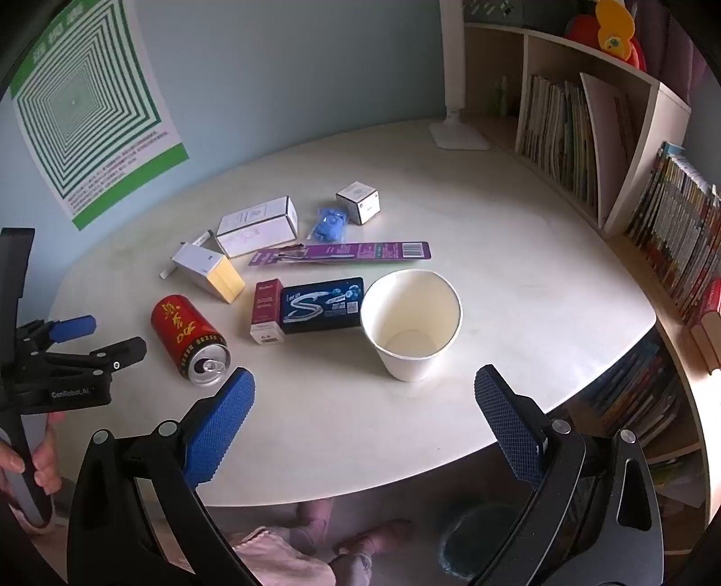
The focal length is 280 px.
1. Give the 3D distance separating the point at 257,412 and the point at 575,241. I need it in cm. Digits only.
45.9
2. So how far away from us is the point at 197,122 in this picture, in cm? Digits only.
45.3
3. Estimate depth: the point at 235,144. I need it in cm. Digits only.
53.4
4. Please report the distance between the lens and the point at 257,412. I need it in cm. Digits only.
24.0
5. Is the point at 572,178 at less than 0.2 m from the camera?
No.
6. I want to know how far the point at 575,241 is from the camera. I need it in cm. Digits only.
30.9
